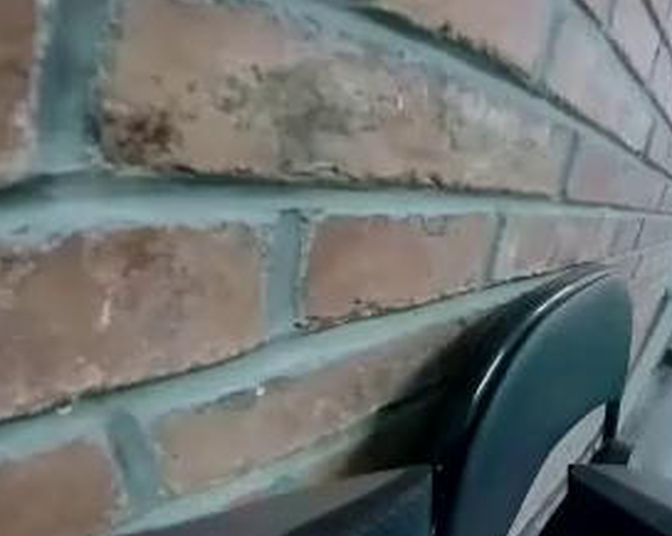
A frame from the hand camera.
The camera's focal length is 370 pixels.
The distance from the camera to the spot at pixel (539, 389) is 7.4 in.
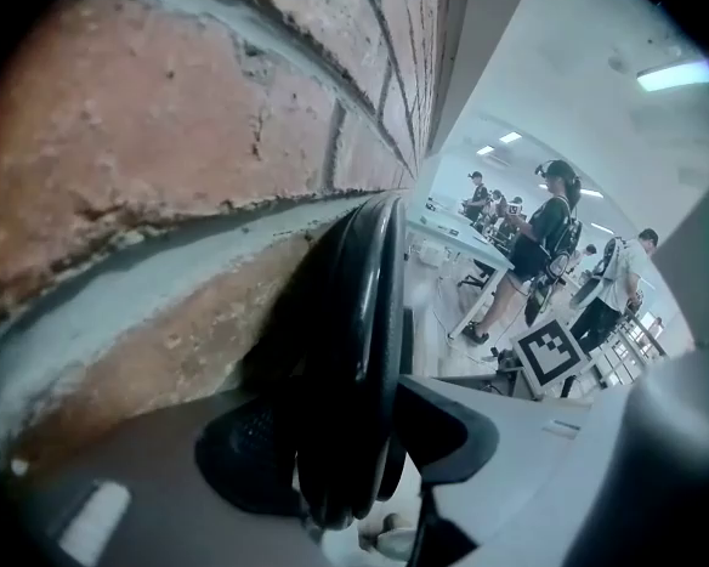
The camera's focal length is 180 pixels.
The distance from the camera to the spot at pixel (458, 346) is 53.1 in.
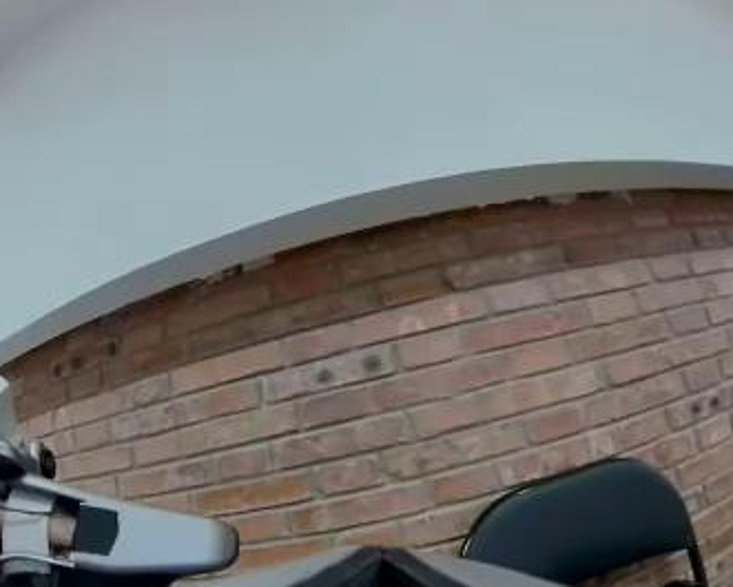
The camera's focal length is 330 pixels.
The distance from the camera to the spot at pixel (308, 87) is 22.8 in.
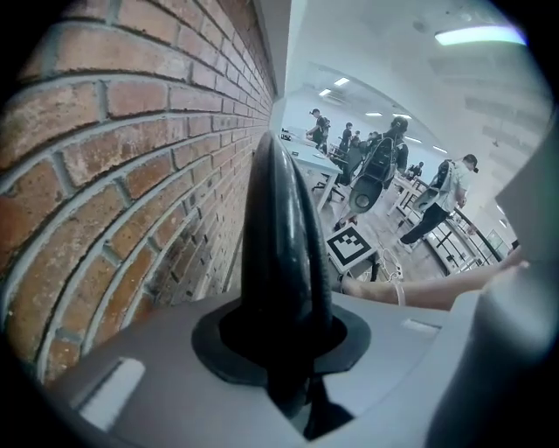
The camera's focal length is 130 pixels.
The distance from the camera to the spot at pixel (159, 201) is 7.6 in.
